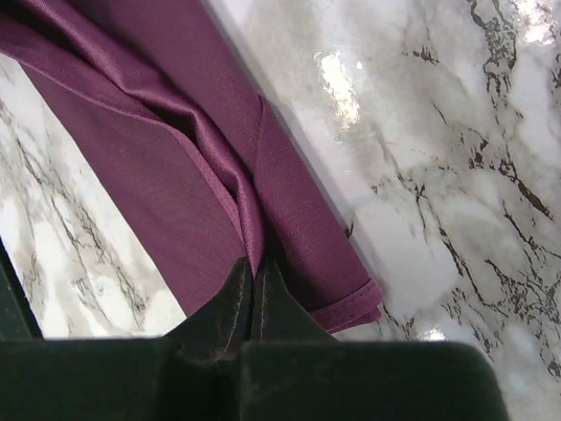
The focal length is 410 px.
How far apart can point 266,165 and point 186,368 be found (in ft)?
0.36

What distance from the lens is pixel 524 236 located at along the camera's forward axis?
12.2 cm

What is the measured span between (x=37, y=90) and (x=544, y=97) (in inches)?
9.02

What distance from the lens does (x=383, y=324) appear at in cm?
15.1

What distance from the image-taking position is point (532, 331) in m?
0.13

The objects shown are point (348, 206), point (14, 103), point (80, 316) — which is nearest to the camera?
point (348, 206)

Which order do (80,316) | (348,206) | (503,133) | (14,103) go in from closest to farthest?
1. (503,133)
2. (348,206)
3. (14,103)
4. (80,316)

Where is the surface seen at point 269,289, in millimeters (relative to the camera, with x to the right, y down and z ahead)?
(-3, 21, 111)

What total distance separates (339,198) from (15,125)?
200 mm

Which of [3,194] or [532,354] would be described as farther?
[3,194]

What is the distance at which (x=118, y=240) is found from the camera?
213 millimetres

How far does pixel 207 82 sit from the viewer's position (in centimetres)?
15.3

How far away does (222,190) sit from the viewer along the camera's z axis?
16.1cm

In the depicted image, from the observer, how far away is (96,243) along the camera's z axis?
0.732 ft

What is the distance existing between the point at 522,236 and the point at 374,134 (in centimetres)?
5.4

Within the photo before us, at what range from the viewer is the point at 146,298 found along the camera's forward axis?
0.21 metres

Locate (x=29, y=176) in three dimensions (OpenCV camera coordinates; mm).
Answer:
(-148, -20, 239)

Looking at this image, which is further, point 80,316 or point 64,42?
point 80,316

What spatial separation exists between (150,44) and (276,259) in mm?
97

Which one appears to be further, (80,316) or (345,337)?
(80,316)

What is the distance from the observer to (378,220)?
0.14m

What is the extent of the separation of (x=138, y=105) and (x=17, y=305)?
8.51 inches

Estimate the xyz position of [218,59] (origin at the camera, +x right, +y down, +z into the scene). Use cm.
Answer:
(-2.3, -5.6, 15.1)
